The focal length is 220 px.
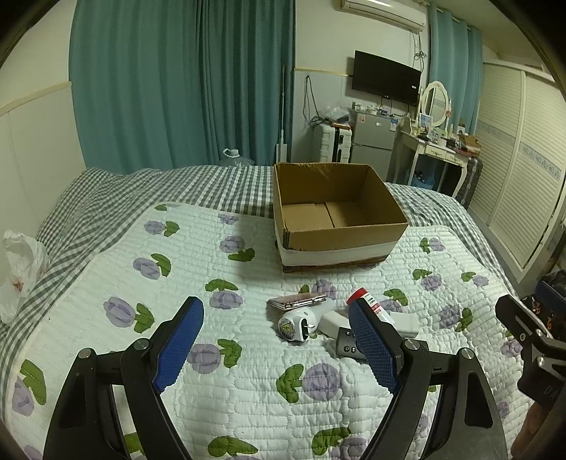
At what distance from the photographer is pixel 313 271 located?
1.279 ft

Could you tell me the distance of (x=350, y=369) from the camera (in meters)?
0.219

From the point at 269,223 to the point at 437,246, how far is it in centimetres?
40.0

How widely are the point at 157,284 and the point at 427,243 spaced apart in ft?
1.816

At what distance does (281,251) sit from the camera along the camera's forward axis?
358 millimetres

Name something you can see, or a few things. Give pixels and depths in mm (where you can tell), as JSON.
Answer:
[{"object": "red cap", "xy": [357, 294]}, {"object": "white plug adapter", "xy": [297, 324], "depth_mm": 263}, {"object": "flat pink case", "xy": [295, 301], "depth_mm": 300}, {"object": "empty cardboard box", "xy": [336, 212], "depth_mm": 486}, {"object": "black remote", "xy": [348, 343], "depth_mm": 245}, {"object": "white plastic bag", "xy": [21, 269]}]

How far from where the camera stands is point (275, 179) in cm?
38.1

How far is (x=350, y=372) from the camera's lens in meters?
0.215

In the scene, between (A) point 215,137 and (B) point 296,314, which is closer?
(B) point 296,314

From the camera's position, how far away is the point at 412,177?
1.719m

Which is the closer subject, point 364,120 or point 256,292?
point 256,292

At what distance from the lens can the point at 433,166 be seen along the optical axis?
187.6 centimetres

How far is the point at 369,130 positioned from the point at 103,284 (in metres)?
1.991

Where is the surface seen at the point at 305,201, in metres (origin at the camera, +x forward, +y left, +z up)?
(0.498, -0.072, 0.094)

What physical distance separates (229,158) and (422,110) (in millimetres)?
2003

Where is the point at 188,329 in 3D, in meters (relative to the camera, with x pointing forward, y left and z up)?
(0.092, 0.040, -0.041)

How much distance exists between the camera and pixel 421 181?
5.739ft

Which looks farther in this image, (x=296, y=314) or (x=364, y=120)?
(x=364, y=120)
